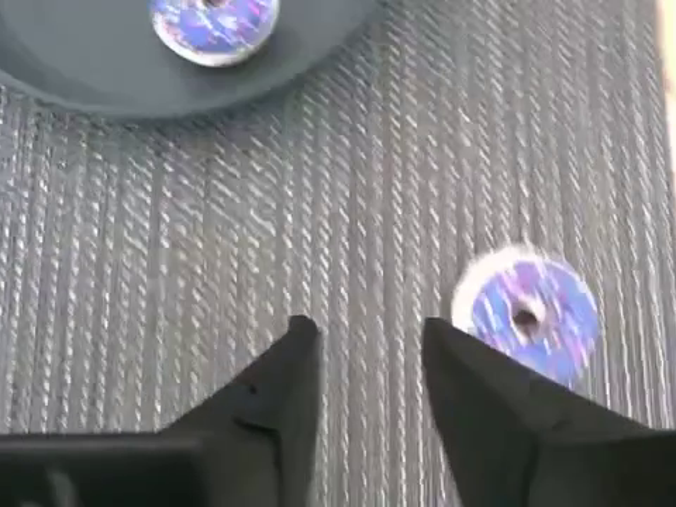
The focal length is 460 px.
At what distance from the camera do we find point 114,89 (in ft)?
0.589

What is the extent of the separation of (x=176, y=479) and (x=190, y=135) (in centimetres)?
16.5

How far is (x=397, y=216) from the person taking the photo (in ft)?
0.585

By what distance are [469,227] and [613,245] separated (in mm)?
56

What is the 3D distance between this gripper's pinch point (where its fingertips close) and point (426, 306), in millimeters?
69

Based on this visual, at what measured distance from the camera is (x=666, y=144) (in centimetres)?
18.5

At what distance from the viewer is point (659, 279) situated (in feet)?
0.581

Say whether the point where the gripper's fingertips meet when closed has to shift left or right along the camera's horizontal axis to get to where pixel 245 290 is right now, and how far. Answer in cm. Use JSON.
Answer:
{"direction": "left", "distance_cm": 4.3}

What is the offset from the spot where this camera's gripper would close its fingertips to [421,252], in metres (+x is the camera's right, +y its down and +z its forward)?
(0.024, -0.020, 0.067)

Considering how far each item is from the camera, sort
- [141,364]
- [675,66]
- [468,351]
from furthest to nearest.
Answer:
[675,66] → [141,364] → [468,351]

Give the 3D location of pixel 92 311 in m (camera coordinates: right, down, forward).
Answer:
(-0.093, 0.022, 0.171)

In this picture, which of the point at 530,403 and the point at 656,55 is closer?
the point at 530,403

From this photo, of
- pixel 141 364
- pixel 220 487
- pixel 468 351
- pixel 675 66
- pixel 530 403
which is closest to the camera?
pixel 220 487

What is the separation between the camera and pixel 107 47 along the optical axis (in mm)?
183

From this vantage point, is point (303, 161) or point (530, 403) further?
point (303, 161)

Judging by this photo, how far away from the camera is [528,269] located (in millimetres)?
160

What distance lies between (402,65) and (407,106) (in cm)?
1.8

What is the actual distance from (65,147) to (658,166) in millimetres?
235

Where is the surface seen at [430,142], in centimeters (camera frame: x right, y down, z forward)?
(3.6, -4.4, 18.3)

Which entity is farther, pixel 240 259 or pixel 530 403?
pixel 240 259

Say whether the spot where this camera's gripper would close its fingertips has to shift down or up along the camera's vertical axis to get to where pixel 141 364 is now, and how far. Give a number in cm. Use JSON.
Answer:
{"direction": "down", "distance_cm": 2.1}

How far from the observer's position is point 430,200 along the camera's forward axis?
179 millimetres

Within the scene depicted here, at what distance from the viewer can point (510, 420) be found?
0.217 feet

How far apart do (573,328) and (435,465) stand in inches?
2.70

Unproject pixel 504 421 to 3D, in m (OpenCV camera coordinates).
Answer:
(0.024, 0.025, 0.068)

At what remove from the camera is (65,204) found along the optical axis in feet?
0.580

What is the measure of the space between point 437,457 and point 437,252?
0.244ft
